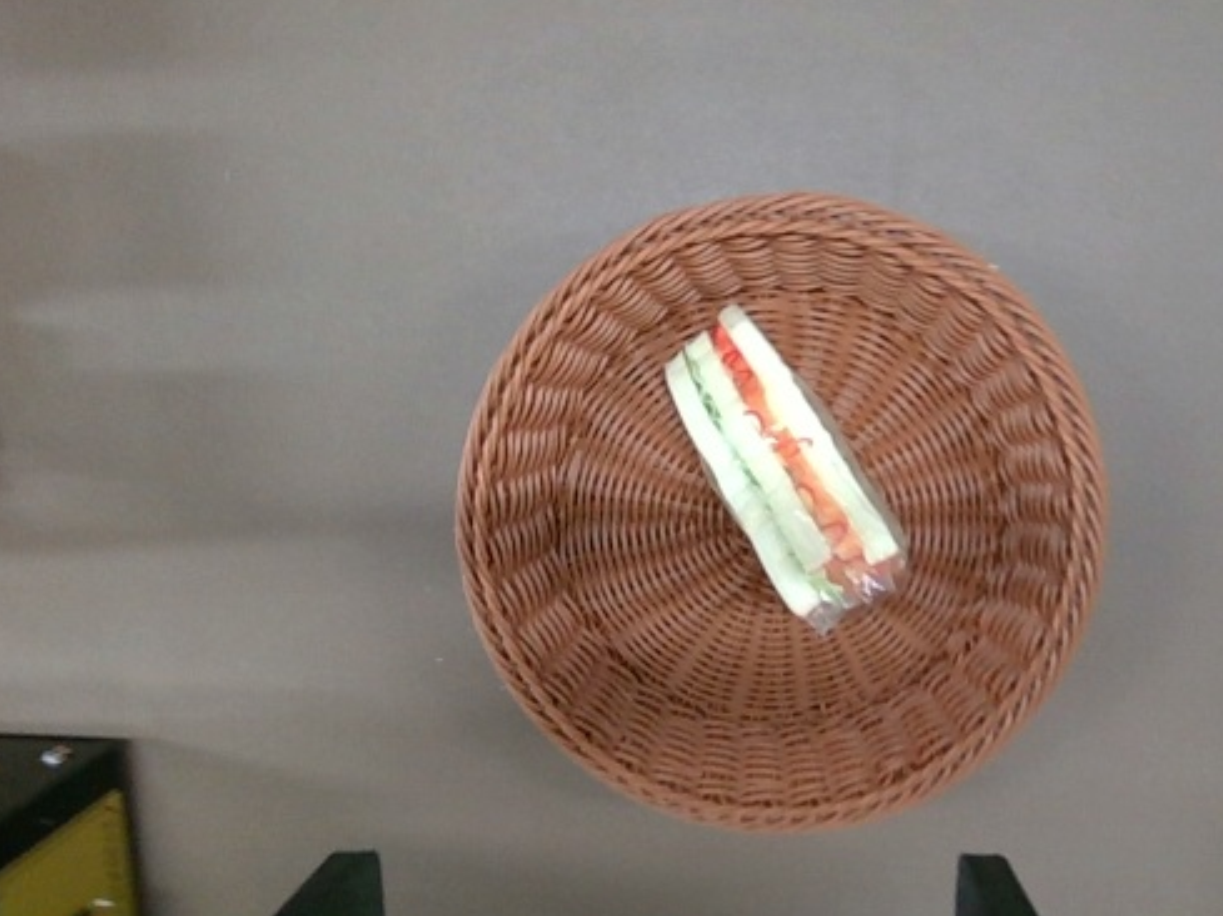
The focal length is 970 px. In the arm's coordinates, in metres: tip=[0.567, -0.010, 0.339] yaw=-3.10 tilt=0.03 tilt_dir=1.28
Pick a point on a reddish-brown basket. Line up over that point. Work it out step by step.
Reddish-brown basket: pixel (694, 619)
Where the gripper would land: (727, 537)
Offset right in the picture ≈ -0.017 m
Offset up in the picture ≈ -0.042 m
Picture right, in the arm's axes = (cos(yaw), sin(yaw)) = (cos(-3.10), sin(-3.10)) = (-0.999, -0.042)
Picture up, in the arm's axes = (-sin(yaw), cos(yaw)) = (0.042, -0.999)
Move = offset right * picture right + offset up * picture up = -0.017 * (-0.999, -0.042) + (-0.042) * (0.042, -0.999) = (0.015, 0.043) m
Goal = tip + move = (0.567, -0.010) + (0.015, 0.043) = (0.582, 0.033) m
Length of the move = sqrt(0.015^2 + 0.043^2) = 0.046 m
Lined up already (within 0.02 m)? 0.046 >= 0.02, so no
